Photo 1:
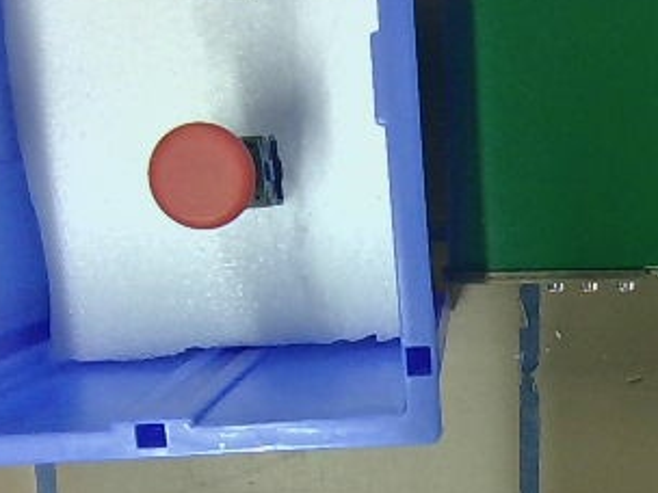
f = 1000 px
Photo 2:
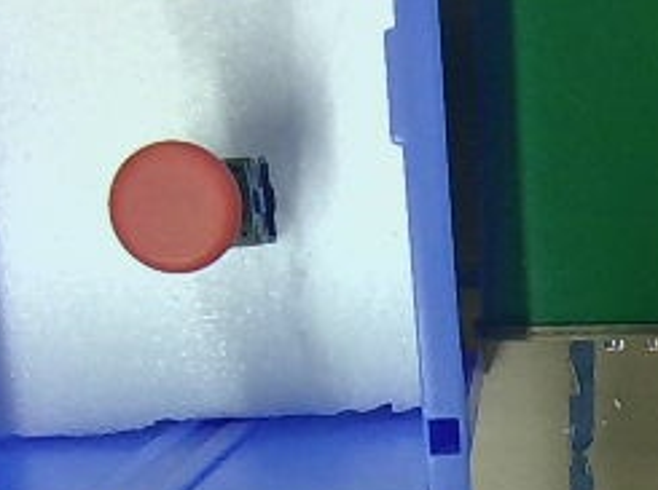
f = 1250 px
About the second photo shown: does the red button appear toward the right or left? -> left
